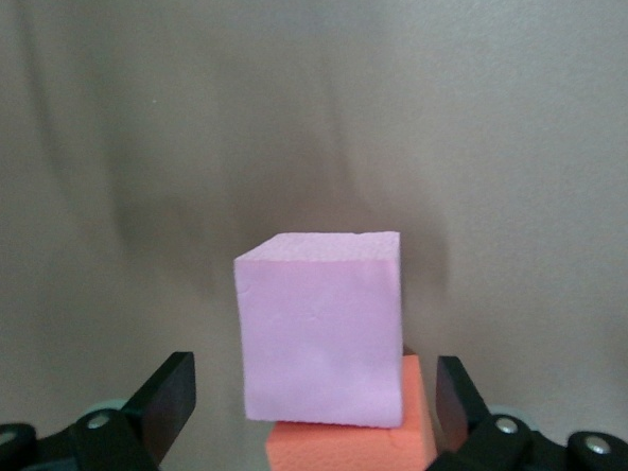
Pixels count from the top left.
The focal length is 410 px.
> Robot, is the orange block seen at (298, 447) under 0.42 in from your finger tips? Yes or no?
No.
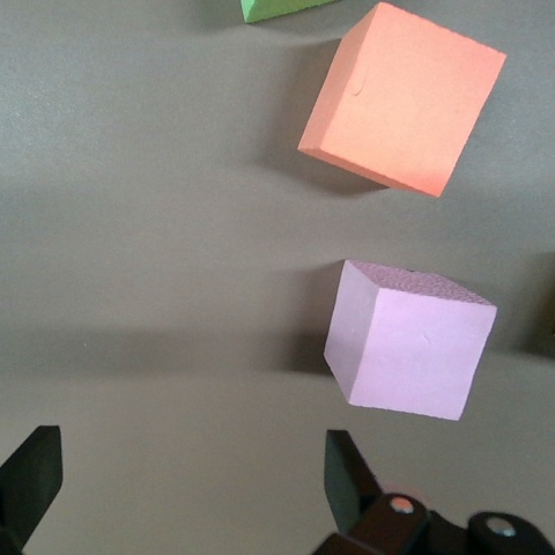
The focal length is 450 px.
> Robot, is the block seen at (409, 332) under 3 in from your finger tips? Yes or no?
No.
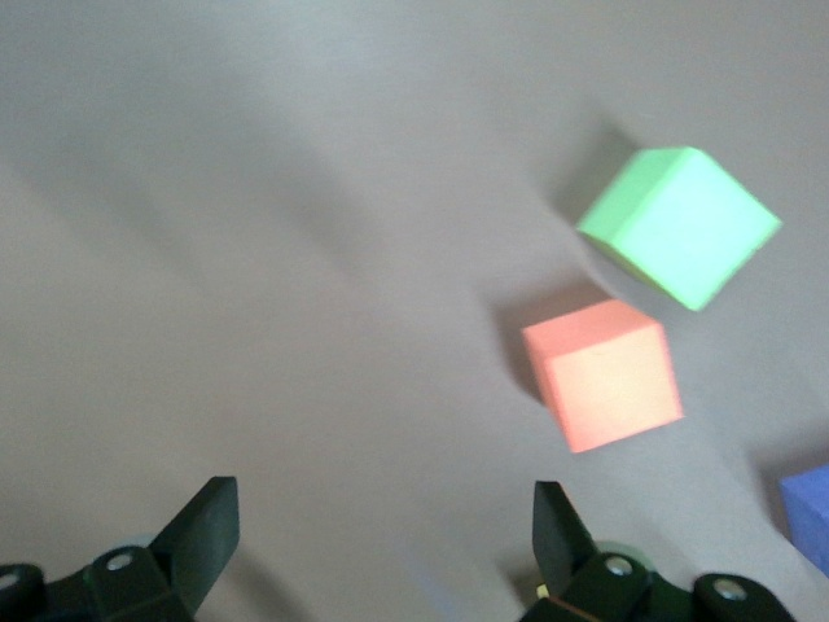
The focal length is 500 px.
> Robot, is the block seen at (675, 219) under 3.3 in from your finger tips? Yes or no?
No.
